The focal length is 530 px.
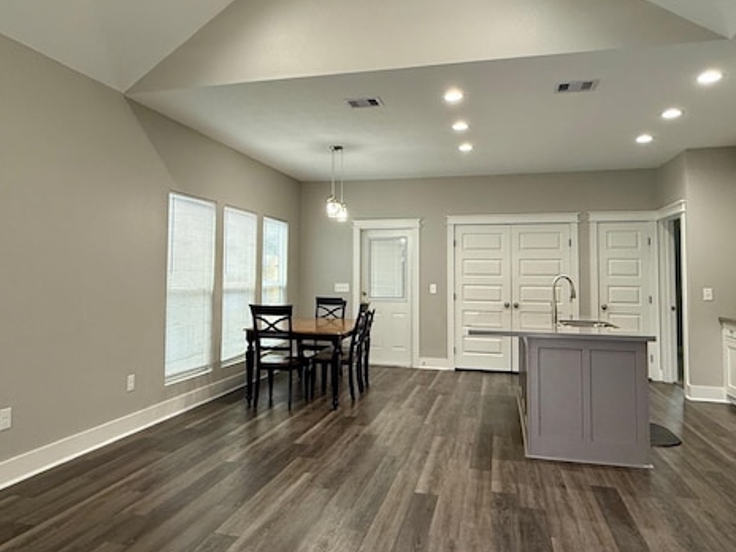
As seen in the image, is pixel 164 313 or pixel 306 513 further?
pixel 164 313

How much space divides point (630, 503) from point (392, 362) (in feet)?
15.0

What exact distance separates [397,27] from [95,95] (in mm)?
2293

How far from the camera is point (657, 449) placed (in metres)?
4.25

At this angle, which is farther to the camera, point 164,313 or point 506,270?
point 506,270

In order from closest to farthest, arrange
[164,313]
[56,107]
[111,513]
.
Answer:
[111,513], [56,107], [164,313]

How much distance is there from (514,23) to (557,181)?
4.14 meters

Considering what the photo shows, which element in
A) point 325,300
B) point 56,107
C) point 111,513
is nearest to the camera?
point 111,513

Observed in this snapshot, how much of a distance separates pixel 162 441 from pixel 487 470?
2441 mm

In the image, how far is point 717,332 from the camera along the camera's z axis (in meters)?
5.85

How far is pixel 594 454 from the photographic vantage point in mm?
3923

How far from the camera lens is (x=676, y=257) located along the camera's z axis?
7.22m

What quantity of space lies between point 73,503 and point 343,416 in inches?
95.8

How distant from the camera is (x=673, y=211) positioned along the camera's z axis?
20.5ft

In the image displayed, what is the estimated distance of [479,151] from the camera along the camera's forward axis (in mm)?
5934

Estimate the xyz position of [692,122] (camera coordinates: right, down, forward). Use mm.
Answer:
(2924, -1395, 4873)

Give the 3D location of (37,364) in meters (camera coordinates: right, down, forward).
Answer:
(-2.20, 0.58, 3.42)

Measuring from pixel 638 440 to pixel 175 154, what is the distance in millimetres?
4410

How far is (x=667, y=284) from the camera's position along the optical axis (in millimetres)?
6802

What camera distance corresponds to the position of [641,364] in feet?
12.6

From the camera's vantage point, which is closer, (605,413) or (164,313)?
(605,413)

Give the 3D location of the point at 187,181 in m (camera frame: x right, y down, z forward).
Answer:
(-1.76, -0.92, 5.00)

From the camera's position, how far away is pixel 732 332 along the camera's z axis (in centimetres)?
562
